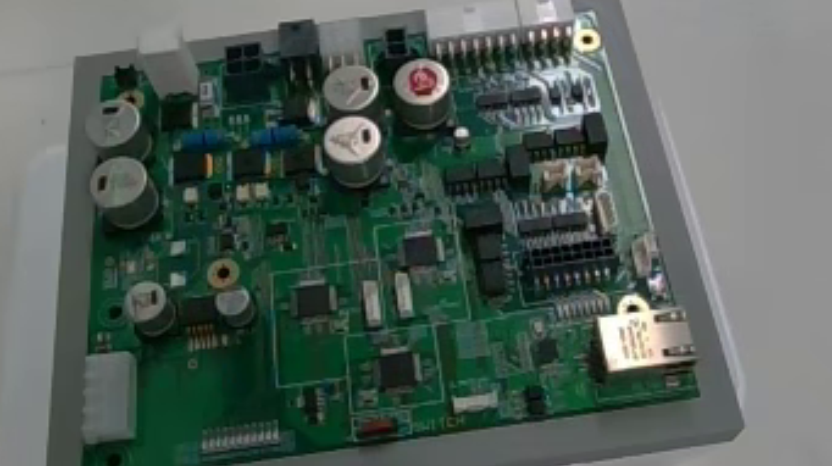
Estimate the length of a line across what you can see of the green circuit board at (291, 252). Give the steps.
True span ~ 16.9 cm
Edge pixels: (92, 272), (651, 216)
Apparent span = sqrt((651 - 92)**2 + (272 - 216)**2) = 562 px
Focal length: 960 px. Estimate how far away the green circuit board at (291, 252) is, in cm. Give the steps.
Depth = focal length * true span / apparent span = 960 * 16.9 / 562 = 28.9 cm
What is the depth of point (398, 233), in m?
0.292
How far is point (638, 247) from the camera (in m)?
0.284
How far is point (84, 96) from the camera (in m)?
0.317
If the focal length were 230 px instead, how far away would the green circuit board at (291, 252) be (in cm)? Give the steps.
Depth = focal length * true span / apparent span = 230 * 16.9 / 562 = 6.9 cm
